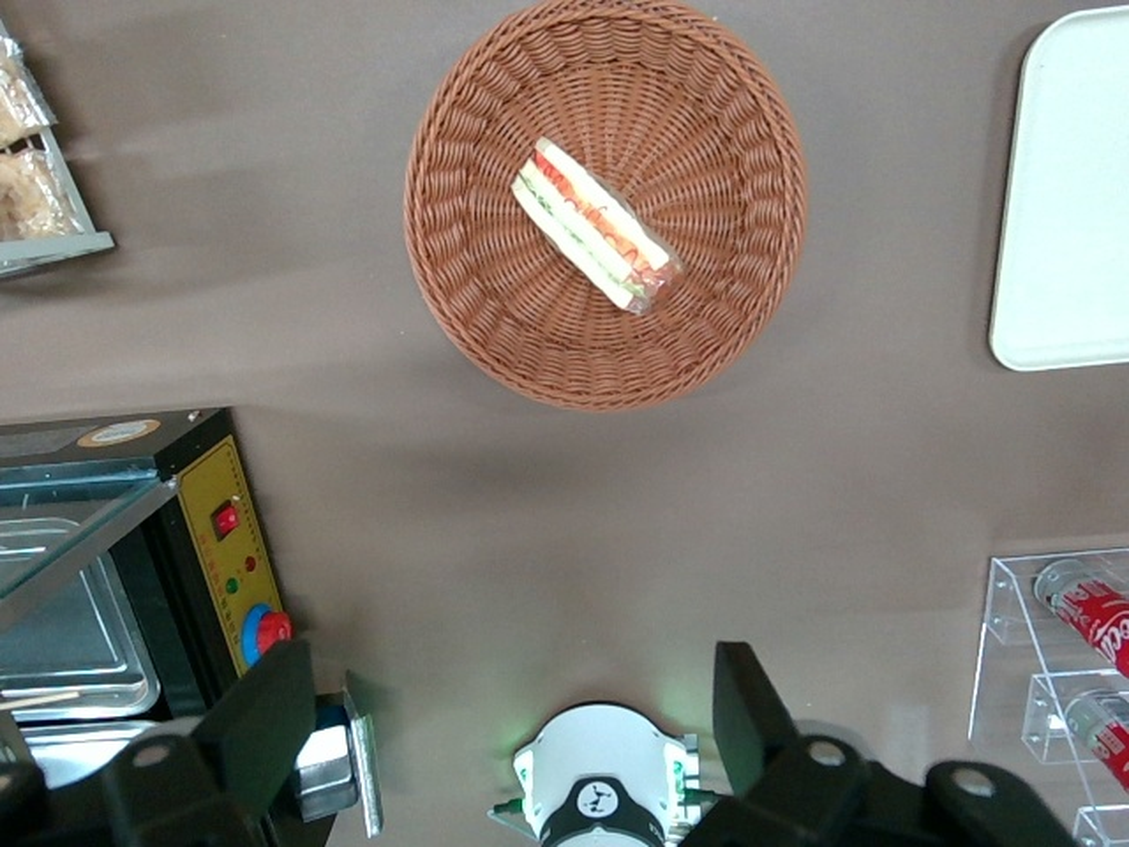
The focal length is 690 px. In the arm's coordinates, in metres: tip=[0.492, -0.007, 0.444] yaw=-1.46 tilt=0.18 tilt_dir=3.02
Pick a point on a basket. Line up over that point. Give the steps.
Basket: at (604, 198)
Where the gripper would land: (572, 324)
Gap right in the picture ≈ 0.024 m
Gap up in the picture ≈ 0.100 m
Picture right, in the arm's axes = (cos(yaw), sin(yaw)) = (cos(-1.46), sin(-1.46)) = (0.111, -0.994)
Picture up, in the arm's axes = (-sin(yaw), cos(yaw)) = (0.994, 0.111)
Move = gap right × picture right + gap up × picture up = 0.024 × (0.111, -0.994) + 0.100 × (0.994, 0.111) = (0.102, -0.013) m
Target = tip + move = (0.492, -0.007) + (0.102, -0.013) = (0.594, -0.020) m
Length of the move = √(0.102² + (-0.013)²) = 0.103 m
Already lined up (within 0.02 m)? 0.103 ≥ 0.02, so no
